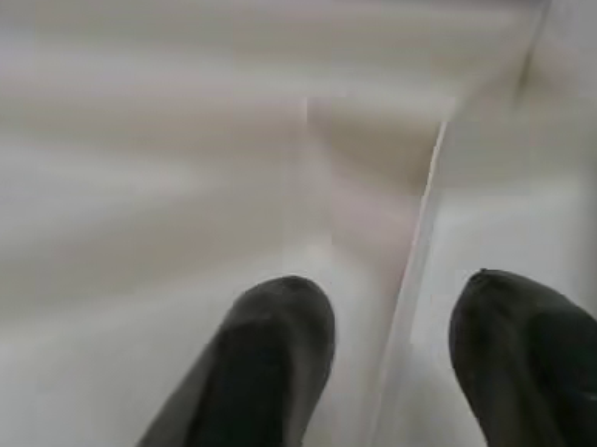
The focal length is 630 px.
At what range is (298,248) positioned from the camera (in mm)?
165

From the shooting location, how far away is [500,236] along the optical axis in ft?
0.525

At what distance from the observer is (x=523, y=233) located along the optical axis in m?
0.159

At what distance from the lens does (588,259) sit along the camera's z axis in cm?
15.1

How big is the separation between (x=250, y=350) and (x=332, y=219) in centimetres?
10.0

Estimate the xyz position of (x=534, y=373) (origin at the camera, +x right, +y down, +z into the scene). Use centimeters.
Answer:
(2.5, 1.6, 6.5)

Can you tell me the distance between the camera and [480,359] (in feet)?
0.274

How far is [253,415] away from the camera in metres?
0.063

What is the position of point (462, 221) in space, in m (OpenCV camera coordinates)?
(0.043, -0.001, 0.164)

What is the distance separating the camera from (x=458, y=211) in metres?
0.166

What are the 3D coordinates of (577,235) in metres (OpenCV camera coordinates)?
(0.071, 0.003, 0.156)

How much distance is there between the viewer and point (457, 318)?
97mm

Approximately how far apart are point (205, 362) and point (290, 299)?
2.0 centimetres

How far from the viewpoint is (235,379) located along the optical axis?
0.217 feet
